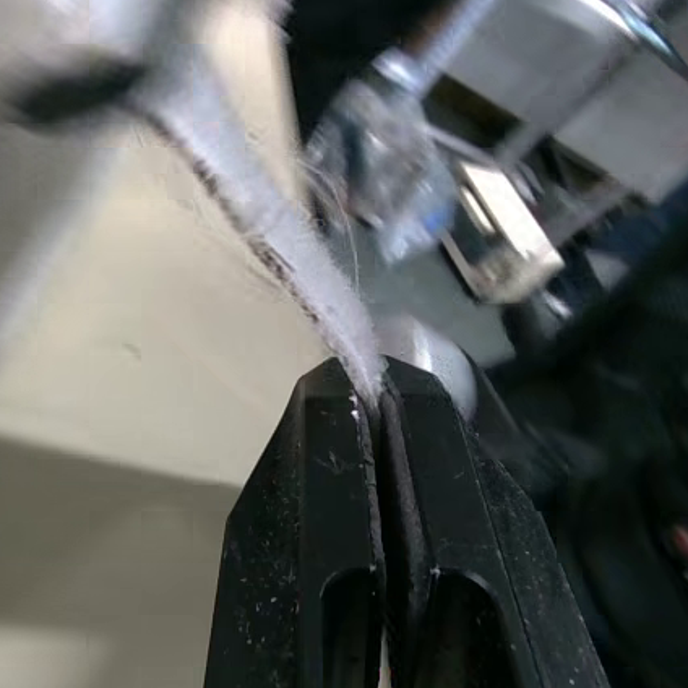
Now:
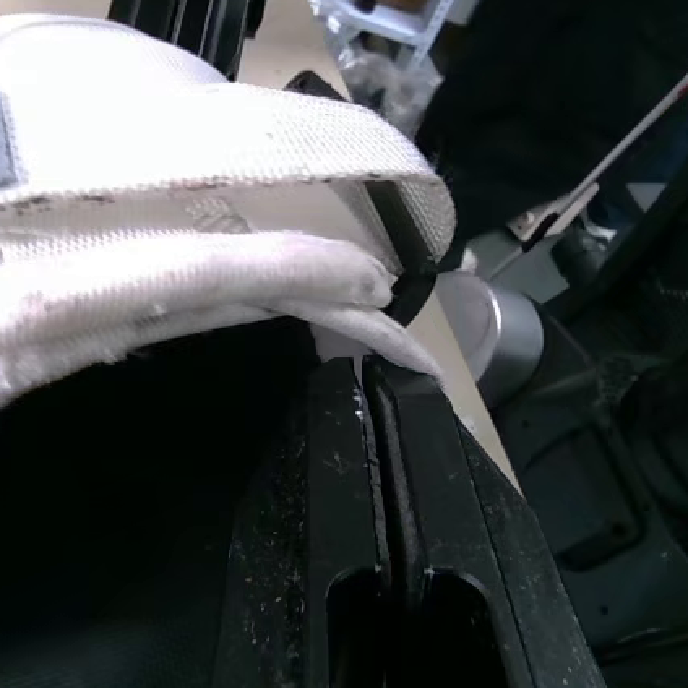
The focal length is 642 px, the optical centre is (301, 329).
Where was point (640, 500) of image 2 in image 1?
hidden
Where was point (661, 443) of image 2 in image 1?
[581, 551]
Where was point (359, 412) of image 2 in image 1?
on the gripper
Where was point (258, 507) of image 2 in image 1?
on the gripper
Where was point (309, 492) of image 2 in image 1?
on the gripper
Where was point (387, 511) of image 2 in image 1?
on the gripper
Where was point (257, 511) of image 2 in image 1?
on the gripper
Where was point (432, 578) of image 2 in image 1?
on the gripper
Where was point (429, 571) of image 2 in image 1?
on the gripper
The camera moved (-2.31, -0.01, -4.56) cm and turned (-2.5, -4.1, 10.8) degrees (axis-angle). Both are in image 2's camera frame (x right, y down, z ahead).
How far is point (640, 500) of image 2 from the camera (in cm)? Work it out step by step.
Same point in image 1: hidden, so can't triangulate
Depth ≈ 26.8 cm
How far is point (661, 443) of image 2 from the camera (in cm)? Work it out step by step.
Same point in image 1: (581, 551)
Lens distortion: small
Without the rotation = (581, 551) rotated by (2.5, 4.1, -10.8) degrees = (669, 466)
Disparity in y = 466 - 443 = 23 px
Pixels from centre = 466 - 329 = 137 px
Depth = (focal length * move down - pixels from centre * move ahead) / disparity = (642 * (-0.01) - 137 * (-4.56)) / 23 = (-6.42 - (-624.72)) / 23 = 618.3 / 23 = 26.9 cm
